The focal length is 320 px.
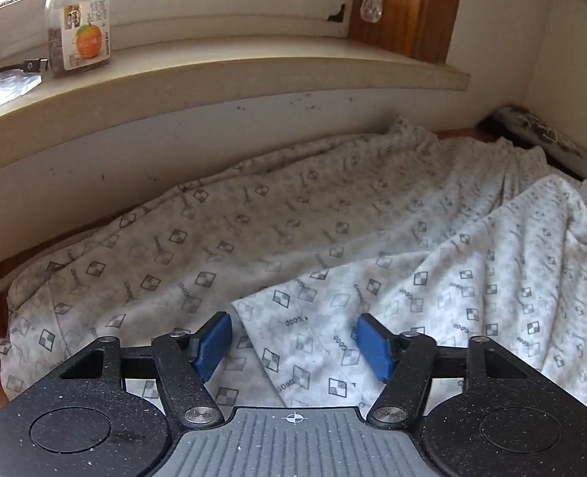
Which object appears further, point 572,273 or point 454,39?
point 454,39

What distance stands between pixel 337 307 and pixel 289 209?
0.088 meters

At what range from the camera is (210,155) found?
0.826 ft

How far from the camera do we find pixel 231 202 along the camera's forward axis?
0.223m

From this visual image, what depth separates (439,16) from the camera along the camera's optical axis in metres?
0.282

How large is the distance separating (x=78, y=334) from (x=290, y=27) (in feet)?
1.176

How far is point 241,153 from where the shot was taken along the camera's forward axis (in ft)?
0.884

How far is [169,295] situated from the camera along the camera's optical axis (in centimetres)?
15.7

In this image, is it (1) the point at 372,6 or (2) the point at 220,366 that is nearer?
(2) the point at 220,366

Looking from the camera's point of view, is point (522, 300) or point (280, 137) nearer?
point (522, 300)

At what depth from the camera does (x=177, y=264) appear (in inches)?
6.91

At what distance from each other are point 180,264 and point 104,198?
96mm

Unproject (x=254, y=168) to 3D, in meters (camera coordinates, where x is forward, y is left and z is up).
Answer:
(0.261, 0.032, 0.058)

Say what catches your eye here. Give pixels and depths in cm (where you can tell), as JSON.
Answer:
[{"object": "glass jar", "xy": [77, 18]}, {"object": "white garment", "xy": [288, 227], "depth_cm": 21.8}, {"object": "windowsill", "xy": [244, 73], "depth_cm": 18.1}]

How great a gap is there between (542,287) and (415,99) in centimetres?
28.6

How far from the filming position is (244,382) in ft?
0.446

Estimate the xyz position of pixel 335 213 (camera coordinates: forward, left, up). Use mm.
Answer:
(238, -31, 18)

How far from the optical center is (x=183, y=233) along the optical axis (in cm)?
19.0
